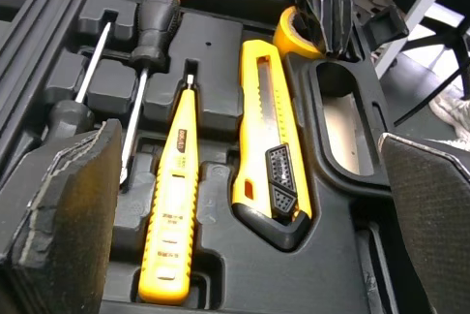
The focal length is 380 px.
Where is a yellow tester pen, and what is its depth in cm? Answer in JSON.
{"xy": [165, 266], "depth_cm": 14.2}
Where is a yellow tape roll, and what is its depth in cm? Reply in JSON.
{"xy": [288, 41], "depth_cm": 24.2}
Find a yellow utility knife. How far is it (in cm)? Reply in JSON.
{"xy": [271, 202], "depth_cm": 16.8}
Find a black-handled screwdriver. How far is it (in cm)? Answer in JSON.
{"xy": [71, 118], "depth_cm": 17.3}
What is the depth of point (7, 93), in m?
0.170
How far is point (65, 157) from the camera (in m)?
0.072
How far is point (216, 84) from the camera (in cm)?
20.8
